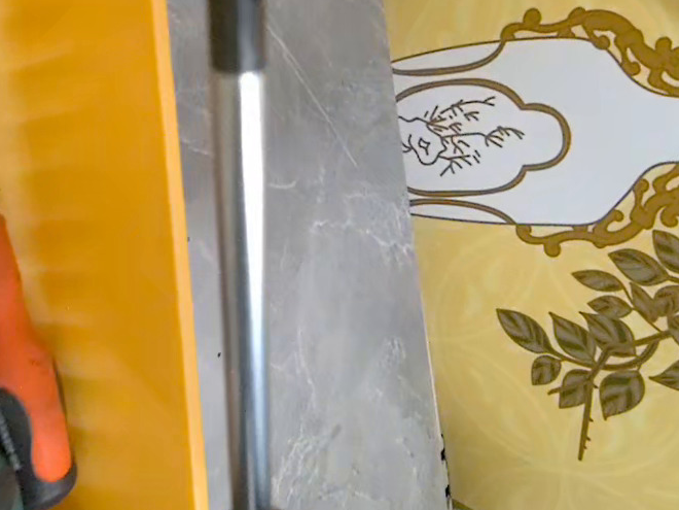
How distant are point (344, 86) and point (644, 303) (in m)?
0.26

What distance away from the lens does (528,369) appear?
0.58m

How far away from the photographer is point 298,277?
1.196 feet

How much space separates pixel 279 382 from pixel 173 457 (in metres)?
0.15

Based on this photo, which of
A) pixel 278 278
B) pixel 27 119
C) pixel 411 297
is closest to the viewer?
pixel 27 119

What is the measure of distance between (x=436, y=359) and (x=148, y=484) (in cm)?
43.0

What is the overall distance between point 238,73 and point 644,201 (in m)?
0.48

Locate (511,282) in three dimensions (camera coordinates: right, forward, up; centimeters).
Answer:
(12.7, 55.7, -1.7)

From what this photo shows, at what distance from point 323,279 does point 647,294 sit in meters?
0.25

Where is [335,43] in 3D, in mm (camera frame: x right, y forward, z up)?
(-4, 389, 114)

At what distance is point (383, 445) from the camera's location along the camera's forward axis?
0.45 metres

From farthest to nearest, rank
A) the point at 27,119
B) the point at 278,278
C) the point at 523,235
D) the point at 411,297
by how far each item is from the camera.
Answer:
the point at 523,235, the point at 411,297, the point at 278,278, the point at 27,119

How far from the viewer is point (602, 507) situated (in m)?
0.59

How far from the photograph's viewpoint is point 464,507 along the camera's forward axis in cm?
65.1

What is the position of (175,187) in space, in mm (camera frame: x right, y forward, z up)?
(-46, 187, 18)

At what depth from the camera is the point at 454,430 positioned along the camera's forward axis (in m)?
0.63

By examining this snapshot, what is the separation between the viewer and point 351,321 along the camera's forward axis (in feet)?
1.36

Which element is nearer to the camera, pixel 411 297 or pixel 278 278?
pixel 278 278

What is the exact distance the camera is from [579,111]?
0.49 metres

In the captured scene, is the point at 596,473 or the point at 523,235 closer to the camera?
the point at 523,235

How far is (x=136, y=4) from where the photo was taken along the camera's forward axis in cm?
17.9

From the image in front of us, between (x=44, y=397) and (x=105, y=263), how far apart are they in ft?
0.14
